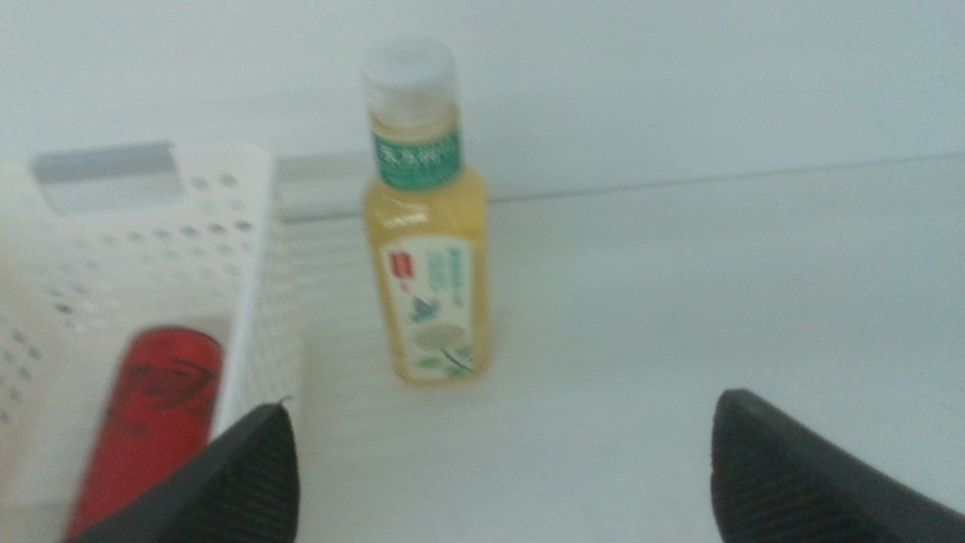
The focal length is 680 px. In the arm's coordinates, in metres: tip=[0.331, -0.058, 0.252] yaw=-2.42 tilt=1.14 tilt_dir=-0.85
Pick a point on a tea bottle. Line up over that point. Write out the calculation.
Tea bottle: pixel (427, 258)
Where the gripper would land: below the image
Gap right in the image ≈ -0.032 m
Gap up in the image ≈ 0.167 m
Image right, in the arm's axes = (cos(yaw), sin(yaw)) = (cos(-2.42), sin(-2.42)) = (-0.751, -0.661)
Image up, in the arm's axes = (-sin(yaw), cos(yaw)) = (0.661, -0.751)
Move = gap right × image right + gap up × image up = -0.032 × (-0.751, -0.661) + 0.167 × (0.661, -0.751) = (0.134, -0.104) m
Goal = tip + move = (0.331, -0.058) + (0.134, -0.104) = (0.465, -0.162) m
Distance to move = √(0.134² + (-0.104)²) = 0.170 m
Lined up already (within 0.02 m)? 0.170 ≥ 0.02, so no
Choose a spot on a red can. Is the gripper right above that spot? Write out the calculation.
Red can: pixel (151, 423)
Where the gripper would land: below the image
Gap right in the image ≈ -0.170 m
Gap up in the image ≈ 0.122 m
Image right, in the arm's axes = (cos(yaw), sin(yaw)) = (cos(-2.42), sin(-2.42)) = (-0.751, -0.661)
Image up, in the arm's axes = (-sin(yaw), cos(yaw)) = (0.661, -0.751)
Move = gap right × image right + gap up × image up = -0.170 × (-0.751, -0.661) + 0.122 × (0.661, -0.751) = (0.208, 0.021) m
Goal = tip + move = (0.331, -0.058) + (0.208, 0.021) = (0.539, -0.037) m
Distance to move = √(0.208² + 0.021²) = 0.209 m
Lined up (within 0.02 m)? 0.209 ≥ 0.02, so no
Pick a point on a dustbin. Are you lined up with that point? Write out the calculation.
Dustbin: pixel (226, 211)
Where the gripper would land: below the image
Gap right in the image ≈ -0.144 m
Gap up in the image ≈ 0.225 m
Image right, in the arm's axes = (cos(yaw), sin(yaw)) = (cos(-2.42), sin(-2.42)) = (-0.751, -0.661)
Image up, in the arm's axes = (-sin(yaw), cos(yaw)) = (0.661, -0.751)
Move = gap right × image right + gap up × image up = -0.144 × (-0.751, -0.661) + 0.225 × (0.661, -0.751) = (0.257, -0.074) m
Goal = tip + move = (0.331, -0.058) + (0.257, -0.074) = (0.588, -0.132) m
Distance to move = √(0.257² + (-0.074)²) = 0.267 m
Lined up (within 0.02 m)? 0.267 ≥ 0.02, so no
